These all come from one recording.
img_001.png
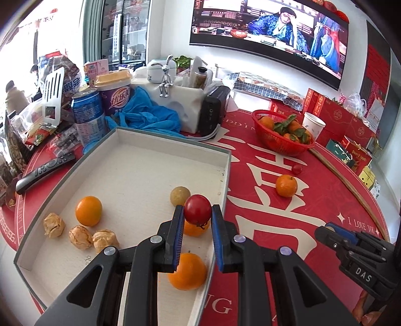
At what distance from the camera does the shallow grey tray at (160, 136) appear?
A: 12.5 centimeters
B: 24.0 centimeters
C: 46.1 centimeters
B
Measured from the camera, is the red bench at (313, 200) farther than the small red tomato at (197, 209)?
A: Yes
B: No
A
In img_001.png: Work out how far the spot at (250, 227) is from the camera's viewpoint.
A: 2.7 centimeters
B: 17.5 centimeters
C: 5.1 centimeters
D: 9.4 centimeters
B
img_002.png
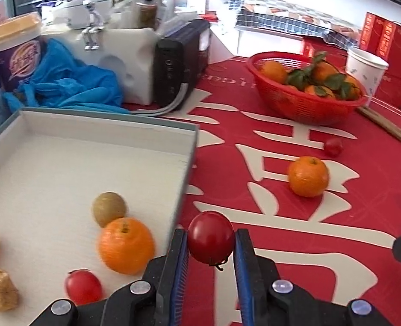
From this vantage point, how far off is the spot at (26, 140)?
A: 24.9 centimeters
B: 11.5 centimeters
A
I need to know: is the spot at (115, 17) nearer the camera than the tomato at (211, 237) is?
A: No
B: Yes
A
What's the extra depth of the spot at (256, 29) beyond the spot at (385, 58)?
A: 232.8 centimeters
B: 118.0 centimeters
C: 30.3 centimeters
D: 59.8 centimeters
C
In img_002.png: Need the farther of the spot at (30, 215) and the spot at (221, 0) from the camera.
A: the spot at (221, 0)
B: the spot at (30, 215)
A
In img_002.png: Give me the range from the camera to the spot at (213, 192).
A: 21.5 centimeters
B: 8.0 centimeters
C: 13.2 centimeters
A
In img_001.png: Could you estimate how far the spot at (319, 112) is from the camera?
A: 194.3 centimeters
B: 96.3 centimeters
B
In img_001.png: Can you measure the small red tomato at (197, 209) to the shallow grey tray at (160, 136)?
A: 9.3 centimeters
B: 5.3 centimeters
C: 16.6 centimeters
C
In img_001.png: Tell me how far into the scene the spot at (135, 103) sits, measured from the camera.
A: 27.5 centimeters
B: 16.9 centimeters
A
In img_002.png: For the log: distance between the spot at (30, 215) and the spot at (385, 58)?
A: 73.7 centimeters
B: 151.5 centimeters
B
